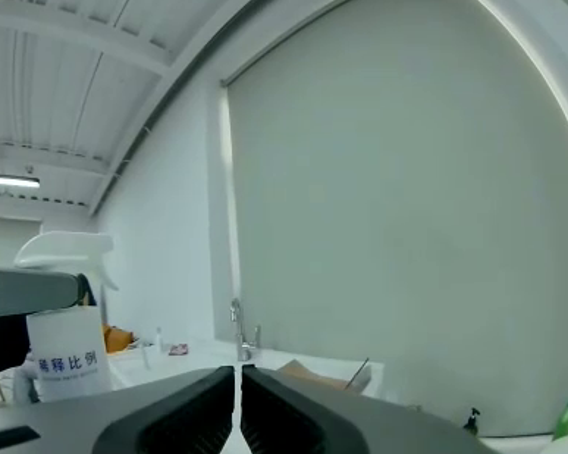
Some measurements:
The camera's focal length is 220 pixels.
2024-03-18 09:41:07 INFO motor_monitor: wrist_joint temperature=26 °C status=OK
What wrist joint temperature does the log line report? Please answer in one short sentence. The log line reports a wrist joint temperature of 26 °C.
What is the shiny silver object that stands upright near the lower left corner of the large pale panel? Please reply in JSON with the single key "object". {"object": "faucet"}
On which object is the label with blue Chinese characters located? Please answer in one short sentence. The label is on the white spray bottle.
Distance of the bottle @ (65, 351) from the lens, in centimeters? 9.2 cm
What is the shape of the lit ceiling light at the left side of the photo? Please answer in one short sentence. The lit ceiling light is a long, narrow strip.
